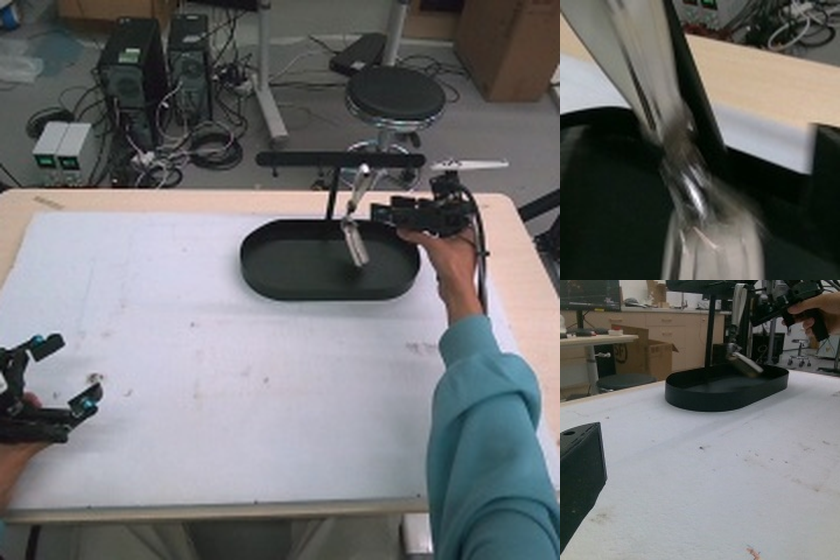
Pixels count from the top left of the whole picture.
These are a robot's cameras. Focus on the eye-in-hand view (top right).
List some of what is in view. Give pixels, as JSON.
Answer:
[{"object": "hanging metal spoon", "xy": [710, 274]}]

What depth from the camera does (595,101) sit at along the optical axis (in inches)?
13.80

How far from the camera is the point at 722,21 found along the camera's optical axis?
1549mm

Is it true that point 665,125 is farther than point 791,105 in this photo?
No

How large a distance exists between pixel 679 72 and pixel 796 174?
82 millimetres

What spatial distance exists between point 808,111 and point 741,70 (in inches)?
2.90

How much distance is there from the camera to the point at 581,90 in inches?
14.40

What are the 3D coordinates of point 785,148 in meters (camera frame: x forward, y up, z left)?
(0.292, -0.005, -0.054)

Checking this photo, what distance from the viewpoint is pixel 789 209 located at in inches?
9.38

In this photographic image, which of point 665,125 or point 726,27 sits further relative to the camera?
point 726,27

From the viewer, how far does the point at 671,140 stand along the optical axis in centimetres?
14.0

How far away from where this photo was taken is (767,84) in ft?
1.15

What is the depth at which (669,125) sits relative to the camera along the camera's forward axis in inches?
5.43

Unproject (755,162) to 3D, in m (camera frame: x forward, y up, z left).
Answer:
(0.230, -0.011, -0.027)

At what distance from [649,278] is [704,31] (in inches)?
56.91

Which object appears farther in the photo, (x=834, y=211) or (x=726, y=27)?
(x=726, y=27)

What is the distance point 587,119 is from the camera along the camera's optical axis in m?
0.29

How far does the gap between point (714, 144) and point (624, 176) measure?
93 mm
